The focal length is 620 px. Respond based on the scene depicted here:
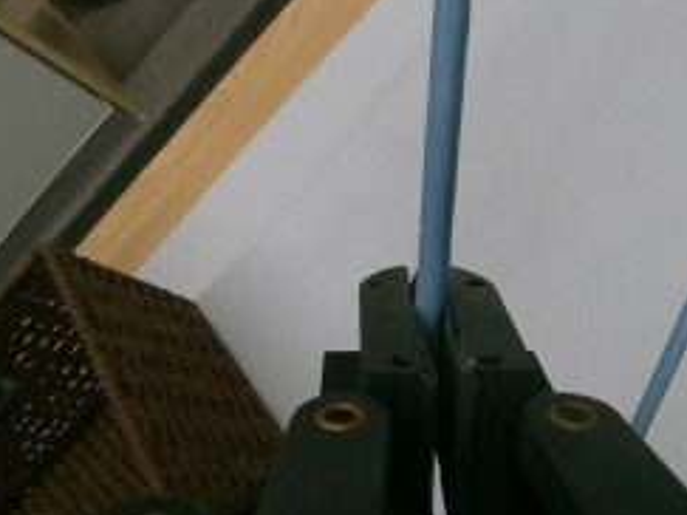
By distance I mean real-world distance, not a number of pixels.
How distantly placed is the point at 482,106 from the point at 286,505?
0.337 meters

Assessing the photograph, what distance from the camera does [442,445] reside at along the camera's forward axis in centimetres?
8.6

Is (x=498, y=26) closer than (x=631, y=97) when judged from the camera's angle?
No

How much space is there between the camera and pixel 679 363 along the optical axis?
0.270 meters

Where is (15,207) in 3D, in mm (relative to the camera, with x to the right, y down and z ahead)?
(-746, -111, 1419)

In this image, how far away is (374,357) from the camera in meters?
0.081

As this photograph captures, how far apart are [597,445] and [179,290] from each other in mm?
397

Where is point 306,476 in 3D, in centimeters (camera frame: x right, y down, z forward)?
(-0.4, 2.2, 6.2)

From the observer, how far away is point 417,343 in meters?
0.084

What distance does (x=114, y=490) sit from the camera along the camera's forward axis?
0.403 m

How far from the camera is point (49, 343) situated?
14.69 inches

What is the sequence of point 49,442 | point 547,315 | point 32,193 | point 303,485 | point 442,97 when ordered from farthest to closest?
point 32,193, point 49,442, point 547,315, point 442,97, point 303,485

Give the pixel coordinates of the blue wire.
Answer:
[442,157]

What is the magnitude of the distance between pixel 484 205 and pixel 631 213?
7.6 centimetres

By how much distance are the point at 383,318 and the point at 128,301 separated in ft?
0.939

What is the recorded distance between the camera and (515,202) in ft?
1.093

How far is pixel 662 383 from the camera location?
0.266 meters

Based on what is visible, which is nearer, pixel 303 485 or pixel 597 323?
pixel 303 485
